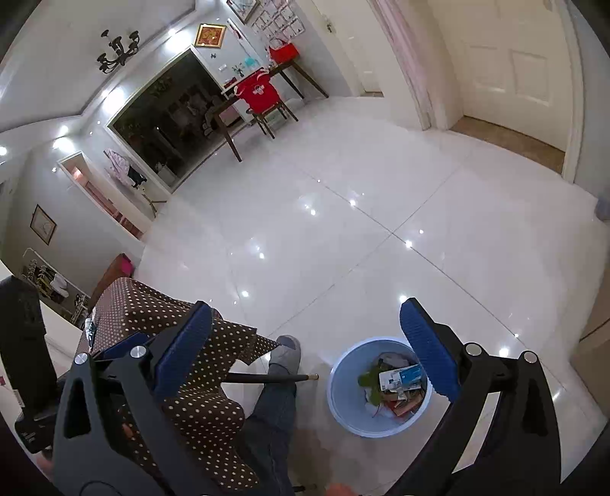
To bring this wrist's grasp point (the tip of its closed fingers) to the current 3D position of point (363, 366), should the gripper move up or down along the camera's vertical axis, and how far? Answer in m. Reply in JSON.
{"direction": "down", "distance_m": 0.353}

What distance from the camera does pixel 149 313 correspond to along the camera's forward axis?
0.883 ft

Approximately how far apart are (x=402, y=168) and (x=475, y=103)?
779 millimetres

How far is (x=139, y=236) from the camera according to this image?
3708 millimetres

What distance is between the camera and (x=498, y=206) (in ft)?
2.619

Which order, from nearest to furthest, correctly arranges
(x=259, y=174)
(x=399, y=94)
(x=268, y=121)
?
(x=399, y=94), (x=259, y=174), (x=268, y=121)

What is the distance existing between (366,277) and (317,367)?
0.428 m

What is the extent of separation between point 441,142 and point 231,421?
163.1cm

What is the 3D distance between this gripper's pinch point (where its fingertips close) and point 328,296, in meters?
0.923

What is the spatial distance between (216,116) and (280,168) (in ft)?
4.719

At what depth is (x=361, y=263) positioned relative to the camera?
1033 mm

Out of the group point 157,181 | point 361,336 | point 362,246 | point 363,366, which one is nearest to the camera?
point 363,366

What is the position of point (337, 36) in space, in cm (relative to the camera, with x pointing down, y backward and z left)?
(-214.6, -182.7, -35.1)

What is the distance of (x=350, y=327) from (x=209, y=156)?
170.74 inches

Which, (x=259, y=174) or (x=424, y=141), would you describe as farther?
(x=259, y=174)

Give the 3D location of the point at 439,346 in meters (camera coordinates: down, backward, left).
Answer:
(0.042, -0.073, -0.052)

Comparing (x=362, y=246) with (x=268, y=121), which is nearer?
(x=362, y=246)

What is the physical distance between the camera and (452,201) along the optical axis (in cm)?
95.7

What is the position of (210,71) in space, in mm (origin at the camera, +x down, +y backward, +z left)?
(-3210, -3457, 1831)

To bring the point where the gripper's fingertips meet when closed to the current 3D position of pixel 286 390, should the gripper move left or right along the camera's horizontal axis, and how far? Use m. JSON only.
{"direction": "left", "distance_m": 0.063}

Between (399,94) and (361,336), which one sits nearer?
(361,336)

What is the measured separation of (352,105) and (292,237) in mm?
1798

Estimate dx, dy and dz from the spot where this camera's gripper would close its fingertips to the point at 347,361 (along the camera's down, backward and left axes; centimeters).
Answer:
(29.8, -43.7, -11.2)

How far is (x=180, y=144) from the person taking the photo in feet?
14.788

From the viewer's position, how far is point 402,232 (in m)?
1.014

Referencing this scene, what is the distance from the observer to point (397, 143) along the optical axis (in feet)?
4.748

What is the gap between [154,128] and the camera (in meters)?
4.018
